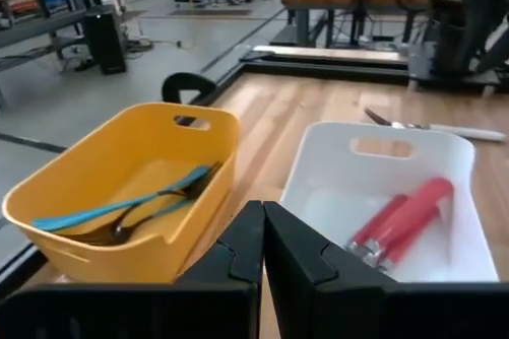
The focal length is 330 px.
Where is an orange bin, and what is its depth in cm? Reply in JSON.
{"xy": [141, 151], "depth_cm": 40.1}
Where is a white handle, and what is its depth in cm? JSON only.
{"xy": [482, 132], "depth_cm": 41.7}
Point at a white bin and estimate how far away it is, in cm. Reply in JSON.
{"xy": [344, 182], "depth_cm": 33.8}
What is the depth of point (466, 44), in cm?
32.5
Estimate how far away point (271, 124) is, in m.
0.490
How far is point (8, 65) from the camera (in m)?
3.105
